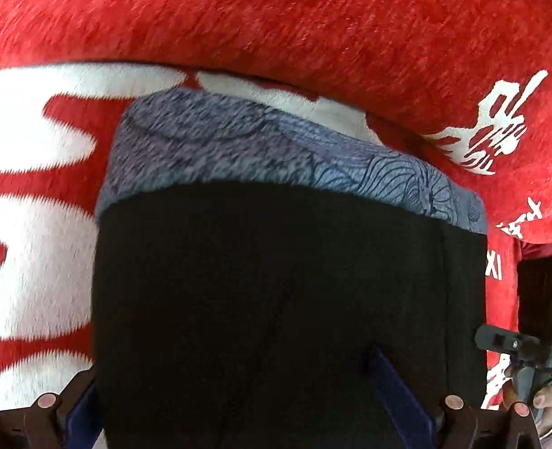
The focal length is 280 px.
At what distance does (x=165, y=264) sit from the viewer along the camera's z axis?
0.086m

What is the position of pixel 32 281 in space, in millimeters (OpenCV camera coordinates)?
(-102, 21, 82)

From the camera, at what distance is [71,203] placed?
98 millimetres

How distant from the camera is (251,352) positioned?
88mm

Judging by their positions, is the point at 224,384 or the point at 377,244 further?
the point at 377,244

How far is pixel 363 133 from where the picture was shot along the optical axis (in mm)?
196

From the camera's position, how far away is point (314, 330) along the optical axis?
3.96 inches

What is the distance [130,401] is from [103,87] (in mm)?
143

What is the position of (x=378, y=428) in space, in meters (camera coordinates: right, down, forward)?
(0.050, 0.090, 0.096)

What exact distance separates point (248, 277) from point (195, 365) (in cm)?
3.6

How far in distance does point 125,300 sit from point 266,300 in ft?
0.161

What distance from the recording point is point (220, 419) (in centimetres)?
7.5

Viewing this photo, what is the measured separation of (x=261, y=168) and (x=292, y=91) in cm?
8.6

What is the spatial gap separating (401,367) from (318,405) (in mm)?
35

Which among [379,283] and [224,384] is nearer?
[224,384]

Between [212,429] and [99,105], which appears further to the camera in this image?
[99,105]

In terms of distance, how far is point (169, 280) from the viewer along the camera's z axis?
8.5cm

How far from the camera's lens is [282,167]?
0.114 meters

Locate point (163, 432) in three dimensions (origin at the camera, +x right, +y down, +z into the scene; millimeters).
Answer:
(-35, 67, 66)

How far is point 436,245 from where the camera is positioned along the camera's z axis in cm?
15.0
